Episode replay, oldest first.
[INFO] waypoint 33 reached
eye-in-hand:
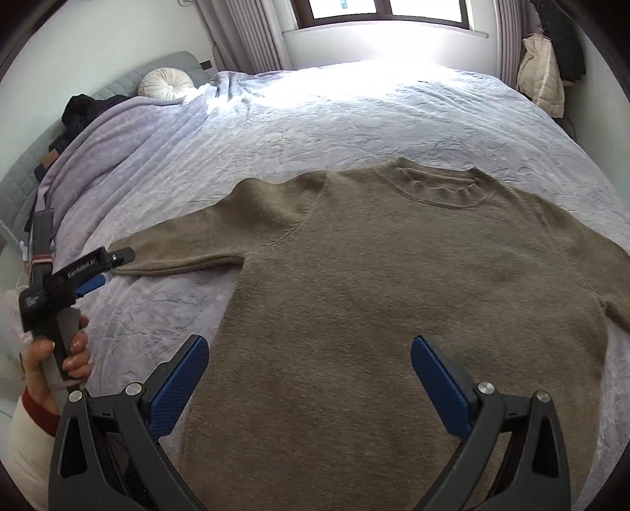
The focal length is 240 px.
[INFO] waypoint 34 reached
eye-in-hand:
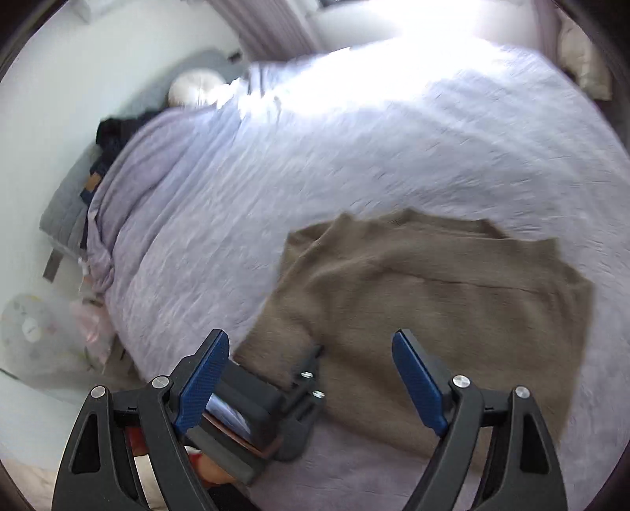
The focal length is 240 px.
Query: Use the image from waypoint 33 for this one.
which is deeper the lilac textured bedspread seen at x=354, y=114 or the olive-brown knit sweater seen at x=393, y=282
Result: the lilac textured bedspread
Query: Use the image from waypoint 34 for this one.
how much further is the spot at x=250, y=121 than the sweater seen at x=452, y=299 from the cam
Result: 24.8 inches
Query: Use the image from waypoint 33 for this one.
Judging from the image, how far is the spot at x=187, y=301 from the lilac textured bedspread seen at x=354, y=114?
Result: 20.8 inches
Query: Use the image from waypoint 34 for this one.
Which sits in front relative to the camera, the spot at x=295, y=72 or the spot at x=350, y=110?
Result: the spot at x=350, y=110
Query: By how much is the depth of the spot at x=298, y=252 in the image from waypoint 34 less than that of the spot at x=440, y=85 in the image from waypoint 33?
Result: 7.5 inches
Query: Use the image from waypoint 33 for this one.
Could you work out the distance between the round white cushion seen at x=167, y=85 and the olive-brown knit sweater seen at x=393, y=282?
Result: 60.5 inches
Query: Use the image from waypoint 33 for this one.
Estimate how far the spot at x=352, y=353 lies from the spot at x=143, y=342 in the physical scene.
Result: 9.5 inches
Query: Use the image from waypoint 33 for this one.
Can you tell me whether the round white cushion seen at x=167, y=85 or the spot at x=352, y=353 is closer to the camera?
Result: the spot at x=352, y=353
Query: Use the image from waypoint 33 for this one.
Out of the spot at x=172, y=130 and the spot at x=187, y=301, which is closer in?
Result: the spot at x=187, y=301
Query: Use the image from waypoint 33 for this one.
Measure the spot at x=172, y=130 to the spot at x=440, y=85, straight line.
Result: 40.8 inches
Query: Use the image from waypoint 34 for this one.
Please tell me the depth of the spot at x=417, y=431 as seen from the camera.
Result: 7.3 inches
